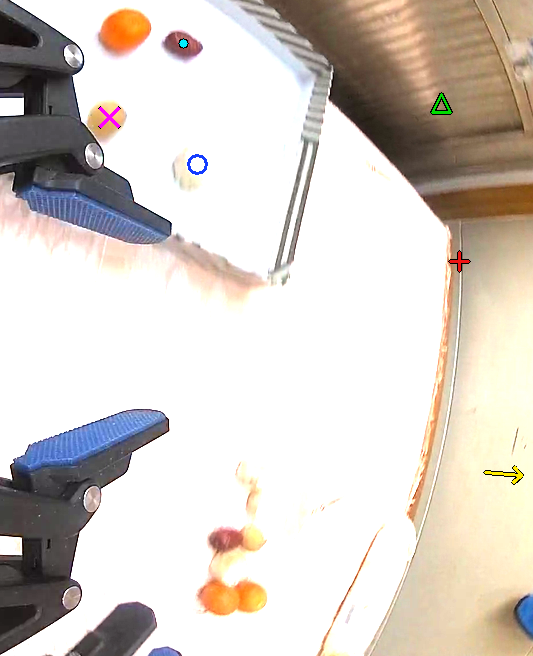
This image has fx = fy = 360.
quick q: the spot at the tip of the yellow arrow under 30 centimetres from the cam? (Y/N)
N

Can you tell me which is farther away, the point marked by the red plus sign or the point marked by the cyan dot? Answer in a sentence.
Comparing the point marked by the cyan dot and the point marked by the red plus sign, the more distant object is the point marked by the red plus sign.

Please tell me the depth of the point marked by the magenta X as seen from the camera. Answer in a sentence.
The camera's distance to the point marked by the magenta X comes out to 15.3 centimetres.

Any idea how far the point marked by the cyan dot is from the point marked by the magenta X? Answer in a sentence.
A straight line from the point marked by the cyan dot to the point marked by the magenta X would be 9.1 centimetres long.

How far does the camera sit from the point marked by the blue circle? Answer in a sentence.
Looking through the camera, the point marked by the blue circle is about 19.4 centimetres away.

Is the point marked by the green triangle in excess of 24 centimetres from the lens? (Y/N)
Y

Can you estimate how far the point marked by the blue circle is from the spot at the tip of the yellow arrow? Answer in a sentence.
The spot at the tip of the yellow arrow and the point marked by the blue circle sit about 75.8 centimetres from each other.

